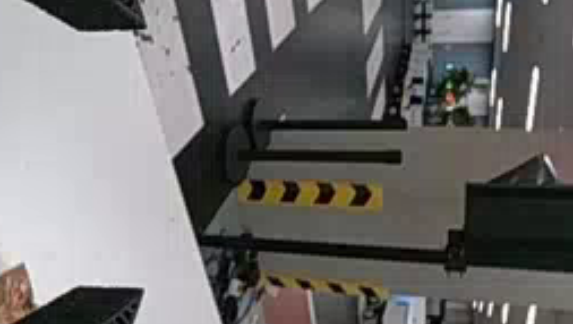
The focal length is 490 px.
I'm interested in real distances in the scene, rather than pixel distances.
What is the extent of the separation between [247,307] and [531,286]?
151.4 cm

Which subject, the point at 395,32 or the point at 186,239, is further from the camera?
the point at 395,32

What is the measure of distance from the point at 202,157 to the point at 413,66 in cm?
986.8

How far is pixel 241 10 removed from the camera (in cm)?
268.3

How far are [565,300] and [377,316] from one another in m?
4.944

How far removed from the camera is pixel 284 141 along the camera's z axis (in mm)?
3190

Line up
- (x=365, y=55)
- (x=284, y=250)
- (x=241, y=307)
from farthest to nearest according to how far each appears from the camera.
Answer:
(x=365, y=55)
(x=241, y=307)
(x=284, y=250)

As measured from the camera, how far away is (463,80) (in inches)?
403.80

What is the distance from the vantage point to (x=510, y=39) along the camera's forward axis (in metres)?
10.627

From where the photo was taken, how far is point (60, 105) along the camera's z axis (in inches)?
18.03

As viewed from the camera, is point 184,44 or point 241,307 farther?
point 241,307

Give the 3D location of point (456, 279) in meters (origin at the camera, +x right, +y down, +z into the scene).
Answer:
(0.904, 0.626, 2.555)

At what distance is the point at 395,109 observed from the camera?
9.115m

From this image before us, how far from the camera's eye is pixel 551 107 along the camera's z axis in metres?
6.921

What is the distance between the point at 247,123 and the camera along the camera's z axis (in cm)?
282.4

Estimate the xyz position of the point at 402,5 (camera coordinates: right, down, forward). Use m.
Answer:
(2.828, -3.821, 11.778)

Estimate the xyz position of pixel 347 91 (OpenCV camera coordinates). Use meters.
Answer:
(0.716, -0.815, 5.656)

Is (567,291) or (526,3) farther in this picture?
(526,3)

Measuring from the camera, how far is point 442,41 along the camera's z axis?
13845 millimetres

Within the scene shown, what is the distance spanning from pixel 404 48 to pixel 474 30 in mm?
2407

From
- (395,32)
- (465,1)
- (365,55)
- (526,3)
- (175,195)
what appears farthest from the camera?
(465,1)

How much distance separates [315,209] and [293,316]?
4.602 feet

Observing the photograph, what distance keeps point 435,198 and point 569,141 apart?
3.086ft
